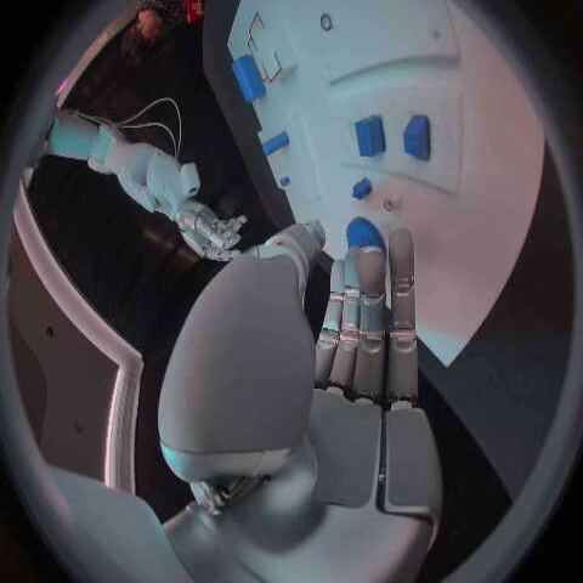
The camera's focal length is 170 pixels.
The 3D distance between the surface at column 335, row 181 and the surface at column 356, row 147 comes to 6.2 cm.
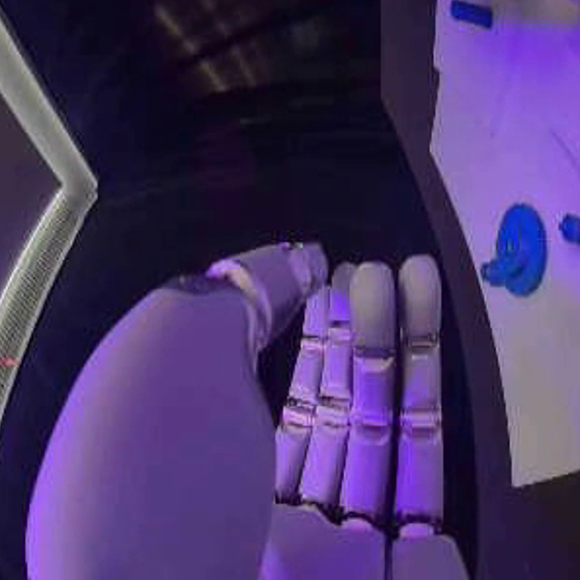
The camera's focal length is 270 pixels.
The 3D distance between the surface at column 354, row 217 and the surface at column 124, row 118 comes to 112.6 cm.
